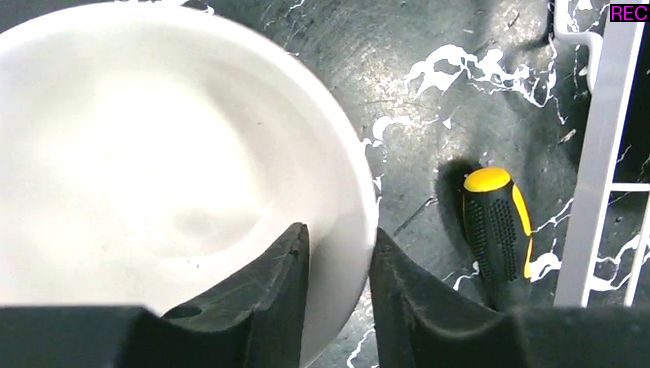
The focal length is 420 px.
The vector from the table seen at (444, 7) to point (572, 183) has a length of 10 centimeters.
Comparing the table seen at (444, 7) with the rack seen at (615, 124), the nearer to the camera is the rack.
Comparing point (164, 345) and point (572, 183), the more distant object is point (572, 183).
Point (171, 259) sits 16 centimeters from the camera.
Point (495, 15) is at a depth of 17 centimeters.
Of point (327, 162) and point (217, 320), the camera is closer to point (217, 320).
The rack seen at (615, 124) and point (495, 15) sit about 7 centimeters from each other.
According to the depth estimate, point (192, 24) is 11 centimeters from the camera.
